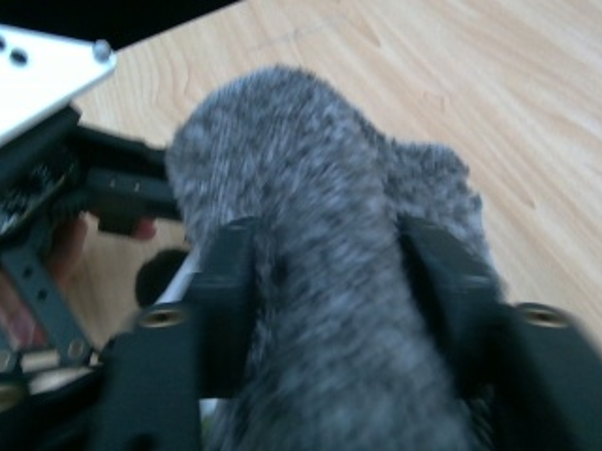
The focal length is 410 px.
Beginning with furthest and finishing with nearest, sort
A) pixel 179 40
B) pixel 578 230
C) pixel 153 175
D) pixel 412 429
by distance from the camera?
1. pixel 179 40
2. pixel 578 230
3. pixel 153 175
4. pixel 412 429

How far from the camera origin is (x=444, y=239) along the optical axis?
0.093 meters

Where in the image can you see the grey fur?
[320,179]

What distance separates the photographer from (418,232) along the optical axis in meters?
0.097

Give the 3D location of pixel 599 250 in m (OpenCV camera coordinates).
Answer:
(0.166, 0.014, 0.229)

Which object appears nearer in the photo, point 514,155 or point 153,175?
point 153,175

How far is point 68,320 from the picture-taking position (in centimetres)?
14.4

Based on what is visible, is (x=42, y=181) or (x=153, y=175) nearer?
(x=42, y=181)

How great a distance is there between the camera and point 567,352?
63mm

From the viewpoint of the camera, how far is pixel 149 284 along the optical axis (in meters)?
0.193

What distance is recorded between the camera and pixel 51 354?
13.5 cm

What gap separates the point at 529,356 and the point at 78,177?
175 mm

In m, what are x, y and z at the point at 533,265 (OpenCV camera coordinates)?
(0.130, 0.023, 0.229)

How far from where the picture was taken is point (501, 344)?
0.071 meters

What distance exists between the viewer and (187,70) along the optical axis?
348 millimetres

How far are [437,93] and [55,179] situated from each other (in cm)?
25.3

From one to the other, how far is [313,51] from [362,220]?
0.288m

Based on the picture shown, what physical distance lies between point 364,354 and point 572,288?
0.664 feet
